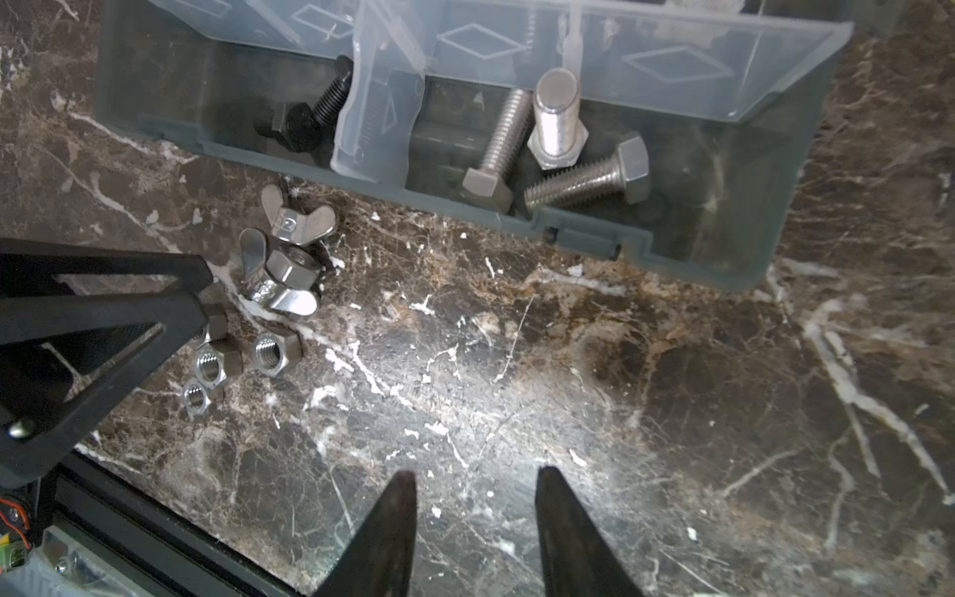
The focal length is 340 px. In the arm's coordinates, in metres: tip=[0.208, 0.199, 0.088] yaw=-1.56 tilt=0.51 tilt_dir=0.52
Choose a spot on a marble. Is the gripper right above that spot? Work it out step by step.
Marble: at (741, 424)
Going straight down, the gripper lands at: (515, 398)
Error right in the image ~ 0.099 m
Error up in the image ~ -0.004 m
Image right, in the arm's axes = (cos(yaw), sin(yaw)) = (cos(-1.56), sin(-1.56)) = (0.011, -1.000)
Image up, in the arm's axes = (-sin(yaw), cos(yaw)) = (1.000, 0.011)
Move = error right * image right + error up * image up = 0.099 * (0.011, -1.000) + (-0.004) * (1.000, 0.011) = (-0.003, -0.099) m
Target = tip + move = (0.208, 0.199) + (-0.003, -0.099) = (0.205, 0.100) m
Distance to move = sqrt((-0.003)**2 + (-0.099)**2) = 0.099 m
Lined up (within 0.02 m)? 0.099 >= 0.02, so no
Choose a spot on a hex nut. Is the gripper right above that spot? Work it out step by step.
Hex nut: at (200, 396)
Going straight down, the gripper lands at: (515, 398)
Error right in the image ~ -0.202 m
Error up in the image ~ -0.012 m
Image right, in the arm's axes = (cos(yaw), sin(yaw)) = (cos(-1.56), sin(-1.56)) = (0.011, -1.000)
Image up, in the arm's axes = (-sin(yaw), cos(yaw)) = (1.000, 0.011)
Move = error right * image right + error up * image up = -0.202 * (0.011, -1.000) + (-0.012) * (1.000, 0.011) = (-0.014, 0.202) m
Target = tip + move = (0.208, 0.199) + (-0.014, 0.202) = (0.194, 0.401) m
Distance to move = sqrt((-0.014)**2 + 0.202**2) = 0.202 m
Lined up (within 0.02 m)? 0.202 >= 0.02, so no
